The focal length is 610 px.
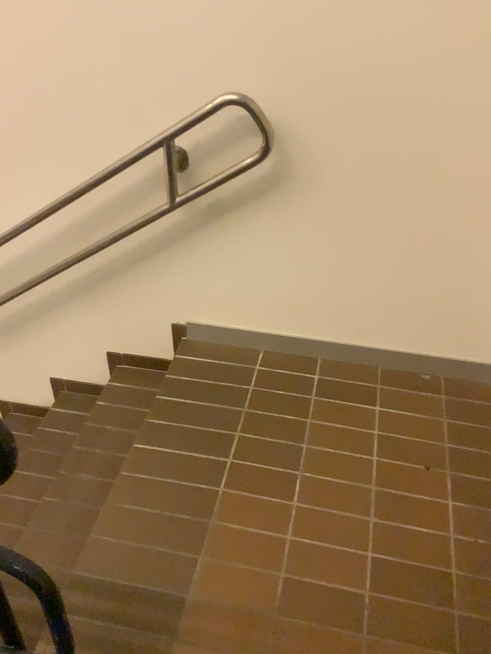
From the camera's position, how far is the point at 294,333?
214 cm

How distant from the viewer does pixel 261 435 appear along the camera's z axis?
6.15 ft

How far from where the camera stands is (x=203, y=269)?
2.06 metres

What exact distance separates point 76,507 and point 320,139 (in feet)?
4.29

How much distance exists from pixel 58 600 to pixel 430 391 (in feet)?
4.50

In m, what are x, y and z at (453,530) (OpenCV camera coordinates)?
(0.55, 0.53, 1.62)

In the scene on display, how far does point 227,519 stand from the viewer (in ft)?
5.37

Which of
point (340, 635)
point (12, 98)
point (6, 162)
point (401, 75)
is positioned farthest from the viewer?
point (6, 162)

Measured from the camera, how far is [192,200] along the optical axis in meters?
1.88

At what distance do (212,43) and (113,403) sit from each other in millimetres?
1294

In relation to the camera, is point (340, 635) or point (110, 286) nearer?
point (340, 635)

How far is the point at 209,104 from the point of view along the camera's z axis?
1.70m

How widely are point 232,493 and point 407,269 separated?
85 centimetres

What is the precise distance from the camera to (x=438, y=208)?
5.74 feet

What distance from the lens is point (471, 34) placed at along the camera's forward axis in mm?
1461

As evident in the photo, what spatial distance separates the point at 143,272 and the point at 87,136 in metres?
0.49

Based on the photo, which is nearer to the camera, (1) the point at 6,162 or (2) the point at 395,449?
(2) the point at 395,449

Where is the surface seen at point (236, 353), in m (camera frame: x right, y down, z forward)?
(-0.03, 0.10, 2.19)

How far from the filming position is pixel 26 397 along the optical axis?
8.70 feet

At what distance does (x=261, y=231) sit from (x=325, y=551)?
3.11 ft

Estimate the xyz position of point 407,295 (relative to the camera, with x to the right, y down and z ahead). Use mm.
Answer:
(514, -99, 1953)

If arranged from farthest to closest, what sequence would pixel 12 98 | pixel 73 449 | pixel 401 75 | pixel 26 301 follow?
pixel 26 301, pixel 73 449, pixel 12 98, pixel 401 75
